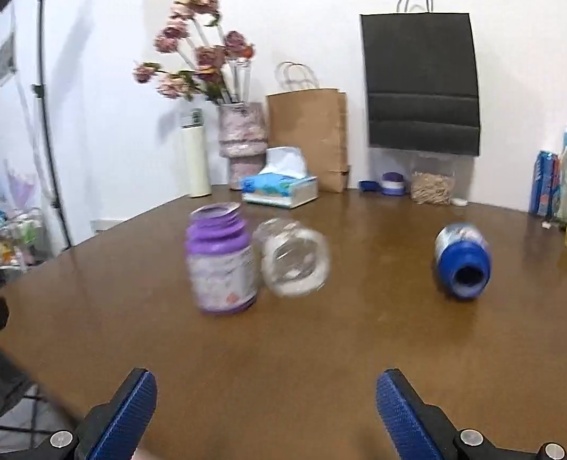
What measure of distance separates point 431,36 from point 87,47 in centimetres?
127.6

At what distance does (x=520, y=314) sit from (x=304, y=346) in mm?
242

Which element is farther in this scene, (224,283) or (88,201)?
(88,201)

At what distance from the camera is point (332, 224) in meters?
0.57

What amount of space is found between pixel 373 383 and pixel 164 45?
2.915ft

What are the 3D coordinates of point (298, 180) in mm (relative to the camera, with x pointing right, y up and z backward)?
(32, 104, -681)

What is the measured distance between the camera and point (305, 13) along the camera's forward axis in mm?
743

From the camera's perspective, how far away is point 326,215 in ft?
2.04

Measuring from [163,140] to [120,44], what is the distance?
45.4 centimetres

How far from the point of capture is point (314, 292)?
0.35 m

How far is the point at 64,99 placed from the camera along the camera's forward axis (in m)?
1.19

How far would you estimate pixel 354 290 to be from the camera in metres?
0.35

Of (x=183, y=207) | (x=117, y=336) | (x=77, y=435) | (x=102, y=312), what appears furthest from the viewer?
(x=183, y=207)

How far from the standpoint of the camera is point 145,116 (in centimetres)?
105.9

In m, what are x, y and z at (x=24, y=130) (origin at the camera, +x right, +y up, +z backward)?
(-1.464, 0.656, -1.394)

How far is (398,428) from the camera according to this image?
0.08 metres

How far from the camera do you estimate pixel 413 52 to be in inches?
23.12

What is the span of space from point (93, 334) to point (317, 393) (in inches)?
9.18

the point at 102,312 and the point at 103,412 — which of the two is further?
the point at 102,312

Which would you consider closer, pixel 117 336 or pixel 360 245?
pixel 117 336

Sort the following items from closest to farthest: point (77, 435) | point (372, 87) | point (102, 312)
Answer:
point (77, 435), point (102, 312), point (372, 87)

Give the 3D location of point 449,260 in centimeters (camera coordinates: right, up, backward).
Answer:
(17.3, -2.6, -31.1)

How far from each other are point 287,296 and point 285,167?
42.9 cm
